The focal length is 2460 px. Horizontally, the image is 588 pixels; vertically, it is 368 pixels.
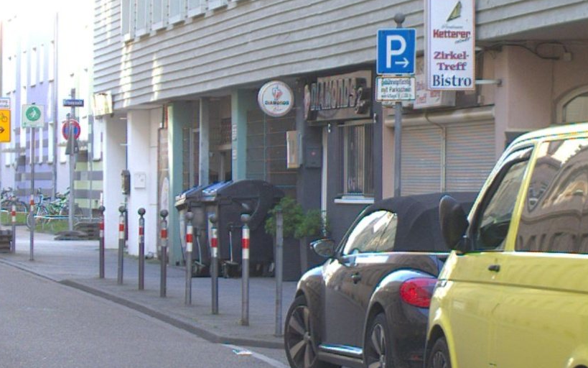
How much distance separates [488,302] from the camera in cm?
1352

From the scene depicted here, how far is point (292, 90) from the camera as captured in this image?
3490 cm

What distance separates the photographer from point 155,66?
1904 inches

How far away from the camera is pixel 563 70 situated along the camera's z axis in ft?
84.9

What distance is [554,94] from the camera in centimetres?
2585

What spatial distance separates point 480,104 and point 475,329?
45.9 feet

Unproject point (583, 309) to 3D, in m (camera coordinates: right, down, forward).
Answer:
(1.37, 0.59, 11.71)

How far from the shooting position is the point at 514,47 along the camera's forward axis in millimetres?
26207

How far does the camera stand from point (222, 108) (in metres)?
43.1

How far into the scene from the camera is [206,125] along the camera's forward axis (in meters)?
45.2

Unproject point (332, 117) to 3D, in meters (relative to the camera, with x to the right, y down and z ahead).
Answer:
(0.53, -0.92, 34.41)

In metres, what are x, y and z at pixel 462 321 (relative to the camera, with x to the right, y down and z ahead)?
(0.96, 0.78, 14.16)

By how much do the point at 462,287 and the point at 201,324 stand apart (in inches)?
462

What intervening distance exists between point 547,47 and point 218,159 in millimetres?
19418

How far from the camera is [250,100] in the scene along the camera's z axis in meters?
39.7
